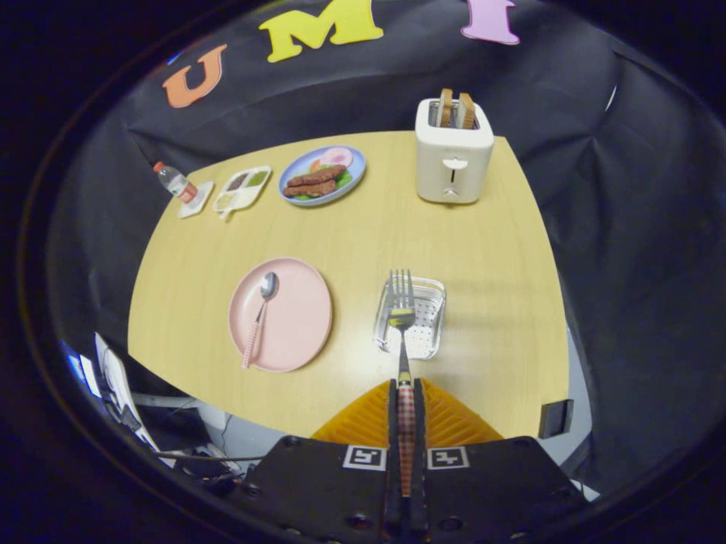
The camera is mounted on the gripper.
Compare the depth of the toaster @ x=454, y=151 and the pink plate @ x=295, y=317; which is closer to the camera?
toaster
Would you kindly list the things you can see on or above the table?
I can see a toaster with bread, a blue plate of food, a pink plate with a spoon, a sectioned white dish, a bottle on a white coaster, a wire-handled or perforated basket, and a fork held by a gripper.
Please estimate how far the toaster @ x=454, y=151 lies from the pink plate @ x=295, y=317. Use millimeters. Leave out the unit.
392
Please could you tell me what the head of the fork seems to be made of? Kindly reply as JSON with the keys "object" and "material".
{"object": "fork head", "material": "metal"}
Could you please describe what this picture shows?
A gripper holds a fork above a light wood-coloured table set with a toaster, plates of various colours, a basket, a bottle and a sectioned dish, with a dark cloth and colourful letters behind.
